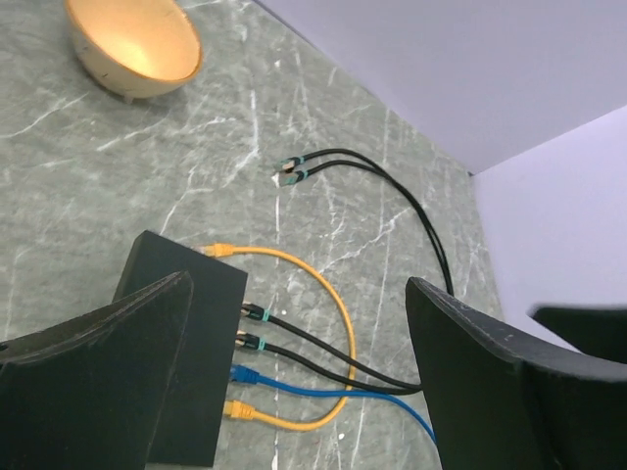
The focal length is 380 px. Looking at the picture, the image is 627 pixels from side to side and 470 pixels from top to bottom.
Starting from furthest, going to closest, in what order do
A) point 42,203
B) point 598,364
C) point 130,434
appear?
point 42,203 → point 130,434 → point 598,364

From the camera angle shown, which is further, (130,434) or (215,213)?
(215,213)

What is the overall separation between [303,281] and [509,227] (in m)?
0.648

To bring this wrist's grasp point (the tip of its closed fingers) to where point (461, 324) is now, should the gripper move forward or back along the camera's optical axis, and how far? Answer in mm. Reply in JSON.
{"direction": "back", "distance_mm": 55}

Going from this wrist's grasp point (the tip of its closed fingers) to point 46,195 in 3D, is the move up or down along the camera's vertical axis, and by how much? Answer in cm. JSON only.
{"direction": "up", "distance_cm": 4.9}

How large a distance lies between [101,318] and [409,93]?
29.56 inches

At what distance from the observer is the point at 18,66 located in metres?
0.302

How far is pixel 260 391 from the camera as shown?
352 mm

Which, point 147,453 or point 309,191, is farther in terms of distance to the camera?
point 309,191

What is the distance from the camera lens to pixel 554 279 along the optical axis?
78.5 cm

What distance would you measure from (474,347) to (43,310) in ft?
0.924

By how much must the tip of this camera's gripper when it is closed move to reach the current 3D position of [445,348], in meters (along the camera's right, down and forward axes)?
(0.042, 0.012, -0.045)

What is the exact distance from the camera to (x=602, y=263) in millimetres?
728

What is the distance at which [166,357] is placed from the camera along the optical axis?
0.409 feet

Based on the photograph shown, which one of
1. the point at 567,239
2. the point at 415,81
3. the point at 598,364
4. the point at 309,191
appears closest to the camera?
the point at 598,364

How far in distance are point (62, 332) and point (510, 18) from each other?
2.393ft

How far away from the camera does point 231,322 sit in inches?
12.86

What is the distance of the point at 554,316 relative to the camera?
310 millimetres

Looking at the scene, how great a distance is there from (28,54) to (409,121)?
665 millimetres

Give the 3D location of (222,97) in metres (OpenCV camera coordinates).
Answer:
(-0.105, -0.164, 0.448)

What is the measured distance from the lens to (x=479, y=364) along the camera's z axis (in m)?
0.083

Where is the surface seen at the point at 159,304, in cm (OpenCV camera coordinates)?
(-4.8, 2.1, 11.9)

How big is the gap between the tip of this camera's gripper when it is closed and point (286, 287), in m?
0.270

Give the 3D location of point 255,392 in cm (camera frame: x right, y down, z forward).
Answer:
(-5.2, 14.1, 34.7)

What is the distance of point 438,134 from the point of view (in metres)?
0.847

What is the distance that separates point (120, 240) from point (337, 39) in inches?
19.91

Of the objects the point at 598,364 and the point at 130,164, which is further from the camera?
the point at 130,164
